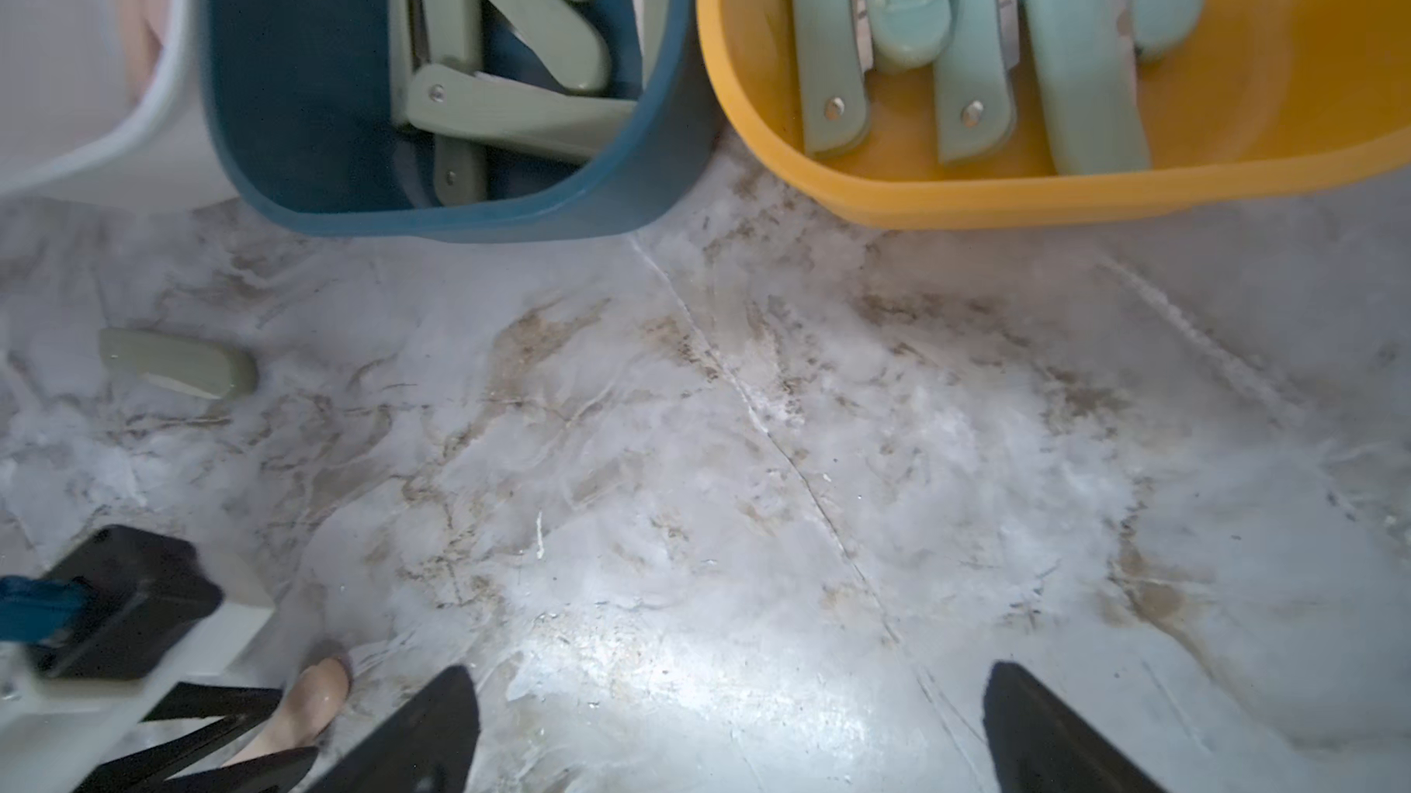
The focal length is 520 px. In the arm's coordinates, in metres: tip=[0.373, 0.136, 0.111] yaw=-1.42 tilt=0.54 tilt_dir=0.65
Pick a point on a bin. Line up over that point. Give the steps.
Bin: at (1327, 76)
Where the gripper would land: (808, 551)
Error right in the image ≈ 0.132 m
Error up in the image ≈ 0.127 m
Image right, in the arm's axes = (cos(yaw), sin(yaw)) = (cos(-1.42), sin(-1.42)) = (0.150, -0.989)
Image up, in the arm's axes = (-sin(yaw), cos(yaw)) = (0.989, 0.150)
Move = error right · image right + error up · image up = 0.132 · (0.150, -0.989) + 0.127 · (0.989, 0.150) = (0.145, -0.111) m
Goal = tip + move = (0.373, 0.136) + (0.145, -0.111) = (0.518, 0.025) m
Distance to move = √(0.145² + (-0.111)²) = 0.183 m
Already lined up (within 0.02 m)? 0.183 ≥ 0.02, so no
